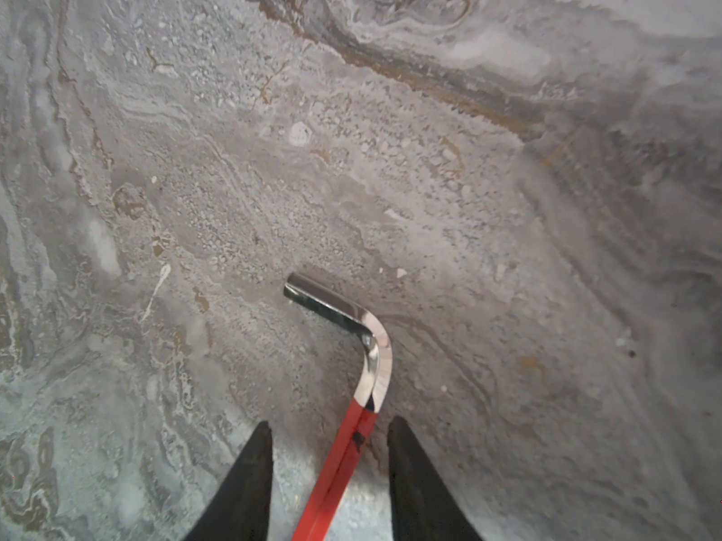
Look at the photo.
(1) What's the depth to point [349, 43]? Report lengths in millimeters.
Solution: I'd estimate 129 mm.
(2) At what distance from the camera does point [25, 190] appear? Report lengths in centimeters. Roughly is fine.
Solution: Roughly 15 cm from the viewpoint.
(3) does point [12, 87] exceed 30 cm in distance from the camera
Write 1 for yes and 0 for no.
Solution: 0
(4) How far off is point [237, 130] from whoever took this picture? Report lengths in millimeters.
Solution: About 133 mm.
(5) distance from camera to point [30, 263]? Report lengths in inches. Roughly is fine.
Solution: Approximately 6 in.
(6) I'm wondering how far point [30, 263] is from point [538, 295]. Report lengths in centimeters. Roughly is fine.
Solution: That's roughly 25 cm.
